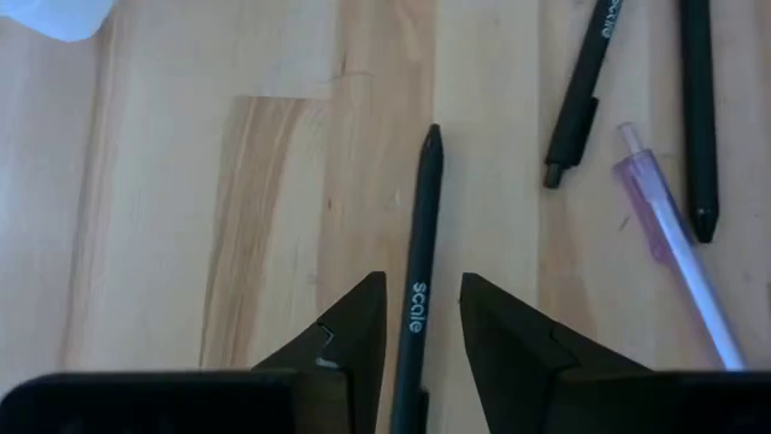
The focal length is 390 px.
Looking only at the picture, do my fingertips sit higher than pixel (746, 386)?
yes
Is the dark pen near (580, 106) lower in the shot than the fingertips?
no
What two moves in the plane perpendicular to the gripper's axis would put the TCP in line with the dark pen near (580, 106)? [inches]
right: 2.7 in, then up: 1.8 in
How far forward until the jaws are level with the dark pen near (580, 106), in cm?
around 6.8 cm
